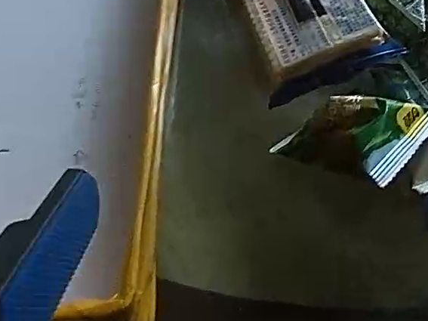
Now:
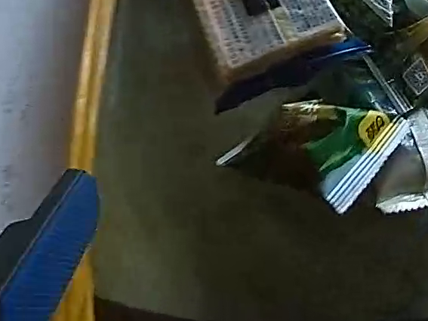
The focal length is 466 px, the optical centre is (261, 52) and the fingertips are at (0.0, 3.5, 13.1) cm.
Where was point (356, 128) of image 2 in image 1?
[394, 116]
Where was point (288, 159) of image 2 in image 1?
[333, 148]
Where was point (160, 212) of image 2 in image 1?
[214, 197]
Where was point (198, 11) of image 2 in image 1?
[252, 19]
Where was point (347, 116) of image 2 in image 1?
[386, 106]
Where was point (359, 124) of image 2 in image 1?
[397, 113]
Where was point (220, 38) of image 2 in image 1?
[272, 42]
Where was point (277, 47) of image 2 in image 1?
[324, 48]
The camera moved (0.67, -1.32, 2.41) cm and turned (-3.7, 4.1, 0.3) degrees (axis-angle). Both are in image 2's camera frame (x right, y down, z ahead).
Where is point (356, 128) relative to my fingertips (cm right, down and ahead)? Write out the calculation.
Match in image 1: (394, 116)
Lens distortion: small
Without the rotation = (394, 116) rotated by (3.7, -4.1, -0.3) degrees = (358, 84)
Parallax in y = 84 - 128 = -44 px
Pixels from centre = 84 - 52 = 32 px
Depth = (focal length × move down - pixels from centre × move ahead) / parallax = (466 × (-1.32) - 32 × 2.41) / (-44) = (-615.12 - 77.12) / (-44) = -692.24 / (-44) = 15.7 cm
Right of the camera = (x - centre x) × depth / focal length = (356 - 261) × 15.7 / 466 = 3.2 cm
Down from the camera = (y - centre y) × depth / focal length = (128 - 52) × 15.7 / 466 = 2.6 cm
Offset = (right, down, depth) - fingertips = (3.2, 2.6, 15.7) - (0.0, 3.5, 13.1) = (3.2, -0.9, 2.6) cm
Would the fingertips close on that exact spot? no
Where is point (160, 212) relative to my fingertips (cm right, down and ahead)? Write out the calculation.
Match in image 1: (214, 197)
Lens distortion: large, but it has little effect on this depth
Without the rotation = (214, 197) rotated by (3.7, -4.1, -0.3) degrees = (182, 166)
Parallax in y = 166 - 212 = -46 px
Pixels from centre = 166 - 52 = 114 px
Depth = (focal length × move down - pixels from centre × move ahead) / parallax = (466 × (-1.32) - 114 × 2.41) / (-46) = (-615.12 - 274.74) / (-46) = -889.86 / (-46) = 19.3 cm
Right of the camera ≈ -4.5 cm
Down from the camera ≈ 7.1 cm
Offset = (right, down, depth) - fingertips = (-4.5, 7.1, 19.3) - (0.0, 3.5, 13.1) = (-4.5, 3.6, 6.2) cm
Would the fingertips close on that exact spot? no
